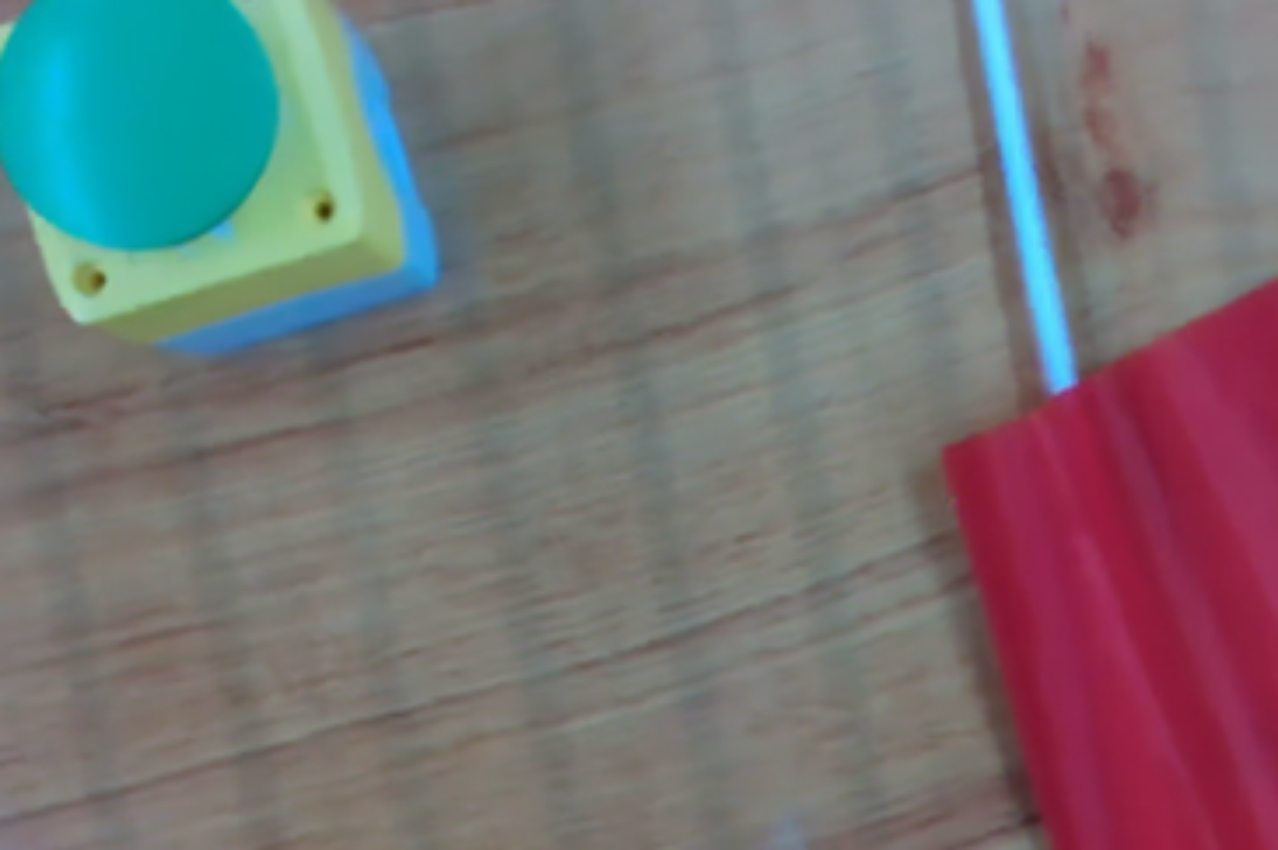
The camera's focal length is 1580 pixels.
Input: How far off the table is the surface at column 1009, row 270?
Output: 0 mm
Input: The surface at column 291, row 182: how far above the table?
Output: 69 mm
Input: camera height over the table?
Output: 413 mm
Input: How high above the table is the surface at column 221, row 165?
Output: 85 mm
